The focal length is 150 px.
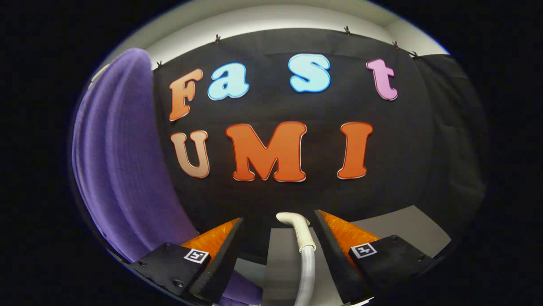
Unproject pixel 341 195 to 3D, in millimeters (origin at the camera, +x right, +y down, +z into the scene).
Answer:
(376, 260, 692)

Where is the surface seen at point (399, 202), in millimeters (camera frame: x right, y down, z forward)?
(849, 366, 637)

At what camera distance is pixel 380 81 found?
51.3 centimetres

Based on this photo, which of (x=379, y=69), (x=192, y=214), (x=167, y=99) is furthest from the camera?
(x=192, y=214)

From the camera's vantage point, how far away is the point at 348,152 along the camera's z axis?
2.094 feet

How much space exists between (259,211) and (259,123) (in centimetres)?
56.2

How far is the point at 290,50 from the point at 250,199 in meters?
0.950

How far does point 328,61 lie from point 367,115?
14.62 inches

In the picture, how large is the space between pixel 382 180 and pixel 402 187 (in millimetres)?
215

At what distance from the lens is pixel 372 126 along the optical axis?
585mm

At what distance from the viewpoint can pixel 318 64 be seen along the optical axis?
22.23 inches

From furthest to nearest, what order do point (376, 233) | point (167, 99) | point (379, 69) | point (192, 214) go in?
point (192, 214), point (167, 99), point (379, 69), point (376, 233)

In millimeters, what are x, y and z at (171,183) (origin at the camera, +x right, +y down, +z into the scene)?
(-764, 254, 897)

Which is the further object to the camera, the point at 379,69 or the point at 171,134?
the point at 171,134

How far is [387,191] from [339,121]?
22.61 inches

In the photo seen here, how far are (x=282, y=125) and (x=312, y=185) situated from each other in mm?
371

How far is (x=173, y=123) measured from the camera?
0.764 meters

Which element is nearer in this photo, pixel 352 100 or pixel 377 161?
pixel 352 100

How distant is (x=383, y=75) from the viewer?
498 mm

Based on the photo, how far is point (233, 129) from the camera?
2.266ft

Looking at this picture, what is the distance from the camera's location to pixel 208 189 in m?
0.812

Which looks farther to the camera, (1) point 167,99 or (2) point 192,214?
(2) point 192,214

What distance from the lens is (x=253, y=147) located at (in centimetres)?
69.2
